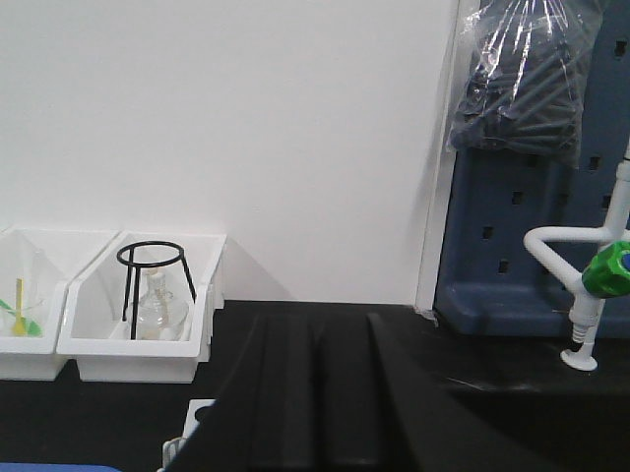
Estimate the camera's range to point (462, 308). 0.700 m.
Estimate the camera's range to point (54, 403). 0.538 m.
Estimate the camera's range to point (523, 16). 0.621 m.
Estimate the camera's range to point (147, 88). 0.675 m.
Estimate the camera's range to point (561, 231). 0.597 m.
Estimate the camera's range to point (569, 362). 0.661 m.
